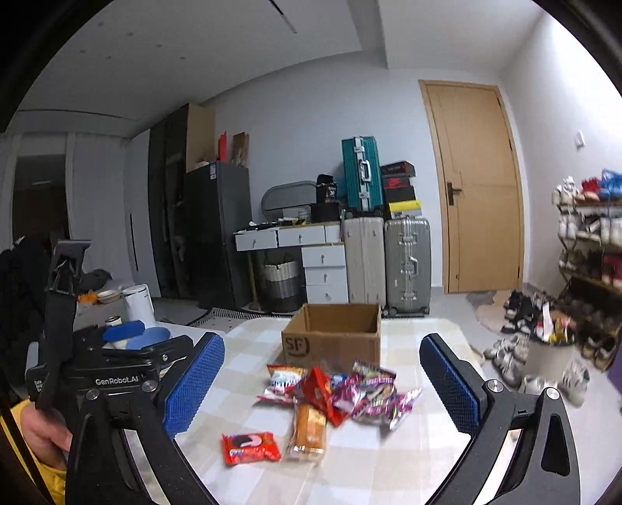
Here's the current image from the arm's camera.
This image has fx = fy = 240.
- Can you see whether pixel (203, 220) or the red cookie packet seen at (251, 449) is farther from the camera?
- pixel (203, 220)
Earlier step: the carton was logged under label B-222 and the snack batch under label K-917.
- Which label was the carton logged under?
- The carton was logged under label B-222.
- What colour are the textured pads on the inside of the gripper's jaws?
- Blue
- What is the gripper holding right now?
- The gripper isn't holding anything; its jaws are open and empty.
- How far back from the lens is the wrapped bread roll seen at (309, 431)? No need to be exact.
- approximately 1 ft
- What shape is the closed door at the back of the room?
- Tall rectangle
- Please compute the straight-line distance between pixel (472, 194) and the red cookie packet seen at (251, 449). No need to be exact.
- approximately 9 ft
